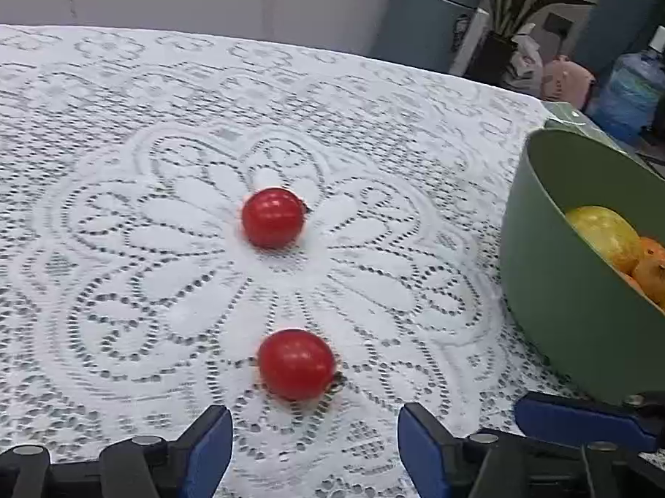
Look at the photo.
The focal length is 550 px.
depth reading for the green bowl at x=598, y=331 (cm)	22.3
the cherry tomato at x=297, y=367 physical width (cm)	2.9
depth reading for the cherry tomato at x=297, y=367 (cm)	20.3
